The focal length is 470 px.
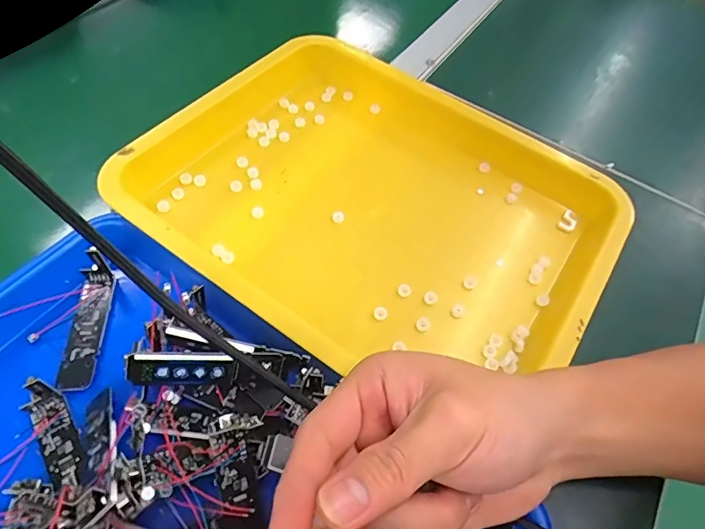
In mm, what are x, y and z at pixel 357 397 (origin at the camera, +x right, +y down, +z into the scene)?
(2, 53, 185)

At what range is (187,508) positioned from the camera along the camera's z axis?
21.9 cm

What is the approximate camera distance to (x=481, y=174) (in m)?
0.406

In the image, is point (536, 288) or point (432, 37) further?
point (432, 37)

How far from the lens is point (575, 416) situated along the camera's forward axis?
0.209 meters

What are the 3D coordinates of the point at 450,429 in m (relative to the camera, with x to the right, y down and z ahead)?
(0.035, 0.059, 0.167)

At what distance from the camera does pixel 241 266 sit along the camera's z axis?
0.329 m

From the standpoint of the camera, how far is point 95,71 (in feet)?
1.993

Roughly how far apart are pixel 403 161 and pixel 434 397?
277 millimetres

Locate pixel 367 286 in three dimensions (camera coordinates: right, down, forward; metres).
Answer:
(0.011, 0.015, 0.328)

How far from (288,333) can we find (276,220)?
111 mm

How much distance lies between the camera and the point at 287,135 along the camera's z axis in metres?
0.399

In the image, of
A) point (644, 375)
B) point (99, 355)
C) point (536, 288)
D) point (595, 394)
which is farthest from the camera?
point (536, 288)

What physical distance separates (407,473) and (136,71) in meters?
0.656

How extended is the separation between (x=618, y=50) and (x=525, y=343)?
0.714 metres

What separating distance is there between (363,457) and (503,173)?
30.4cm

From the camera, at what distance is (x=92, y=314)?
11.40 inches

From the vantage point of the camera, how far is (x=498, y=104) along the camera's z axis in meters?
1.247

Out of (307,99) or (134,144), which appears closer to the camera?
(134,144)

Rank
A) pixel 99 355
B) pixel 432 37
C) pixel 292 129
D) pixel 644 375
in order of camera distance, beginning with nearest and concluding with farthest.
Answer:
1. pixel 644 375
2. pixel 99 355
3. pixel 292 129
4. pixel 432 37

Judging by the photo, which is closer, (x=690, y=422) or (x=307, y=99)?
(x=690, y=422)

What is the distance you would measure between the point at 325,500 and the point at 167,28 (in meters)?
0.663

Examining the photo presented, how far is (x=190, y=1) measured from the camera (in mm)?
624
